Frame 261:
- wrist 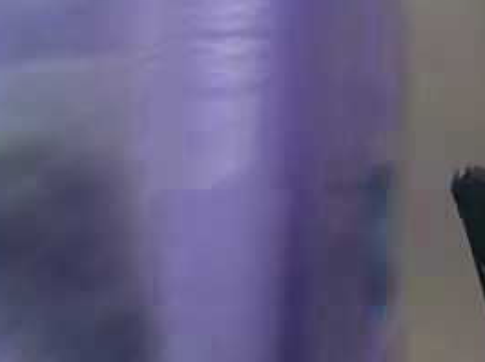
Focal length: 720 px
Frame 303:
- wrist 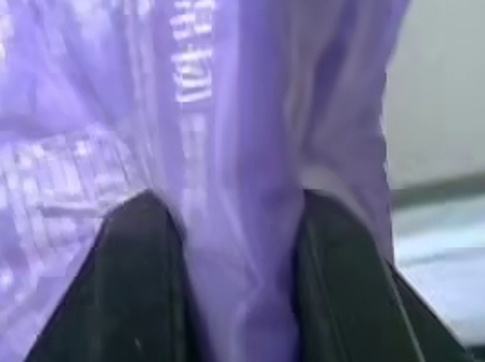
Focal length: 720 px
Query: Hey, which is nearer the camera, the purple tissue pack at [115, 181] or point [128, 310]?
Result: point [128, 310]
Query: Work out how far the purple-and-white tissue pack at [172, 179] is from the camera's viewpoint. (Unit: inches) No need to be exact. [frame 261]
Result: roughly 4 inches
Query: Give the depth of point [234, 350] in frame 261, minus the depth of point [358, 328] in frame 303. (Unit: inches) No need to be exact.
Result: 1 inch
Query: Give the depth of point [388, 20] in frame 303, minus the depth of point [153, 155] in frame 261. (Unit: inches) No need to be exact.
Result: 1 inch
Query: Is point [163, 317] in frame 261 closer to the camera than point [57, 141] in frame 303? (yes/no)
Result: yes
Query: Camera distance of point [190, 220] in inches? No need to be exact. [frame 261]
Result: roughly 4 inches
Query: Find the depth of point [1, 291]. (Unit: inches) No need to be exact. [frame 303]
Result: roughly 5 inches
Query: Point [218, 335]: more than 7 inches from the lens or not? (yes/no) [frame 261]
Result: no
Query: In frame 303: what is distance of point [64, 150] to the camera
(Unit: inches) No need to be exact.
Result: roughly 5 inches
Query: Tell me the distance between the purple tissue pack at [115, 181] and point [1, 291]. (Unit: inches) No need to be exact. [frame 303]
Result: roughly 1 inch
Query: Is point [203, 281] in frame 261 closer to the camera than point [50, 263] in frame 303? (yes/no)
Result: yes
